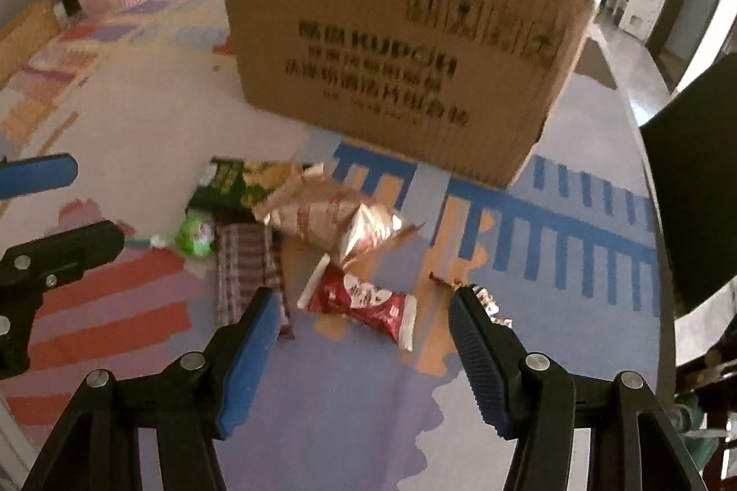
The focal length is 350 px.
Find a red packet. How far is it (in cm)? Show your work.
Location: (365, 302)
Edge pixels: (317, 284), (414, 325)
Span in pixels = √((414 - 317)² + (325 - 284)²) = 105 px
Physical span ≈ 5.8 cm
Depth = focal length × physical span / span in pixels = 350 × 5.8 / 105 = 19.3 cm
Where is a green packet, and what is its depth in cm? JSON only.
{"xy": [236, 184], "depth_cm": 22.3}
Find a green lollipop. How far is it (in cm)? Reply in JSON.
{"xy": [196, 232], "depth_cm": 19.3}
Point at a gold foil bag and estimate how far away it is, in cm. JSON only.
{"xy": [337, 218], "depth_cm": 18.4}
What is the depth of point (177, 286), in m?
0.194
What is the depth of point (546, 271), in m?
0.208
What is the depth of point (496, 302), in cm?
19.6
